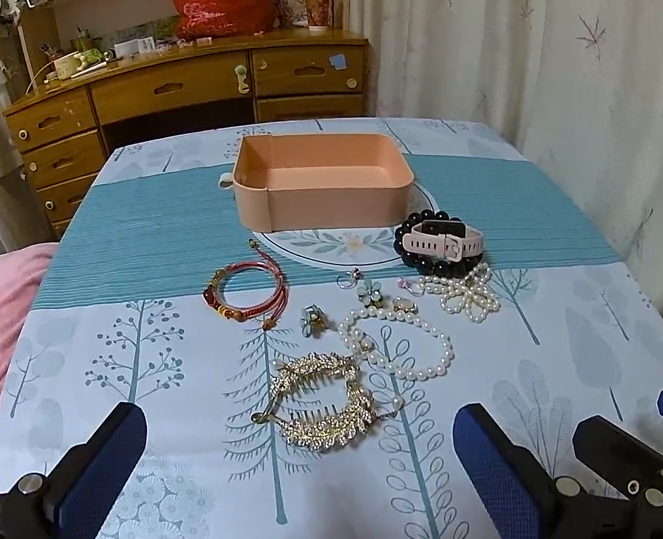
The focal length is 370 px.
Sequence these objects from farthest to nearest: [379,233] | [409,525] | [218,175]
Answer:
[218,175] > [379,233] > [409,525]

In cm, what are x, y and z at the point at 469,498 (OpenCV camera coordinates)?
(8.7, 13.4, 17.7)

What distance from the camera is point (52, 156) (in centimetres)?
90.1

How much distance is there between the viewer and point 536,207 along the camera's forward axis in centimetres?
41.0

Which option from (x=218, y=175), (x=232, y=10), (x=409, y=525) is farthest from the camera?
(x=232, y=10)

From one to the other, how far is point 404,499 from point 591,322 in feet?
0.79

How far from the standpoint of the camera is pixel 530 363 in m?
0.25

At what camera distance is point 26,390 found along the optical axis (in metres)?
0.21

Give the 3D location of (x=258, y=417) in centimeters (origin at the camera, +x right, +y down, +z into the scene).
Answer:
(-4.5, 9.2, 21.2)

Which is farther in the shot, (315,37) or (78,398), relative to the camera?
(315,37)

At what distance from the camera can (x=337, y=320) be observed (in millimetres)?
273

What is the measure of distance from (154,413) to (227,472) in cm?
6.7

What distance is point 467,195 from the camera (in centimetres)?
41.3

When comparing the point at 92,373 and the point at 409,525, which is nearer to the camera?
the point at 409,525

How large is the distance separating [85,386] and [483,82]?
2.563 ft

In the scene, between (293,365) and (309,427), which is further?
(293,365)

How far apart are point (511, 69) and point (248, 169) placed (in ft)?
1.64

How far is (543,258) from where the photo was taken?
1.112 ft

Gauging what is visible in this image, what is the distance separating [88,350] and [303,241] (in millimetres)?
213

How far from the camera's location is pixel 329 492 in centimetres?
18.1

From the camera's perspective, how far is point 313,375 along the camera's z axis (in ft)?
0.78

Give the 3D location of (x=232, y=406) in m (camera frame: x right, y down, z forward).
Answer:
(-0.063, 0.088, 0.218)

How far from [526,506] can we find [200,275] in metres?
0.29
